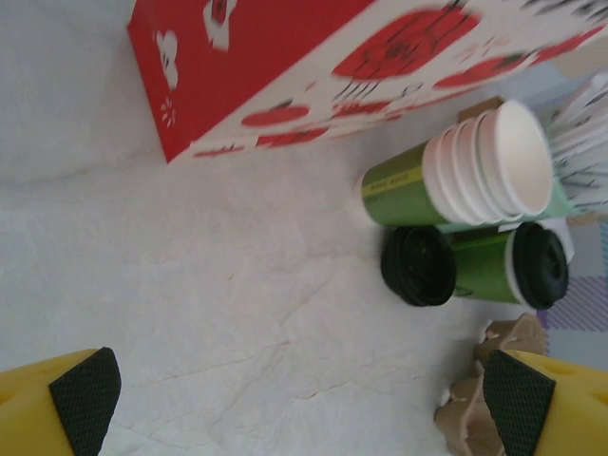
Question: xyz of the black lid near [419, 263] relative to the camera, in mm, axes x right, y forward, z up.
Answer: (130, 401, -37)

